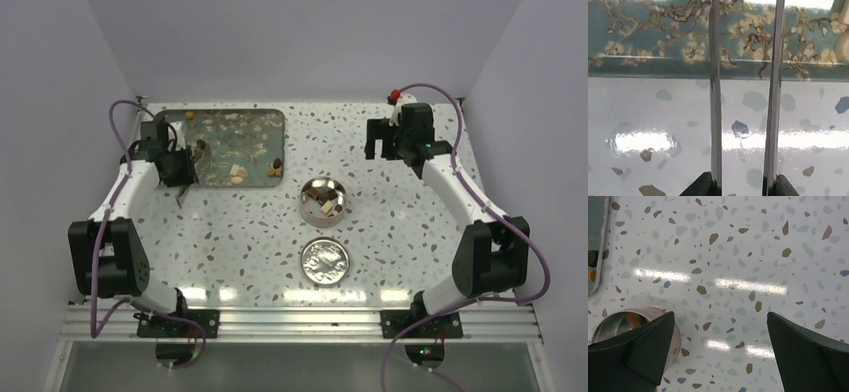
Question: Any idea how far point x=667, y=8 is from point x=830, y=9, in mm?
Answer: 117 mm

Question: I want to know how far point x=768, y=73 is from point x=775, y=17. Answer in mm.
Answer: 41 mm

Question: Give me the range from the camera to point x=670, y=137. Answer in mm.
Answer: 243 mm

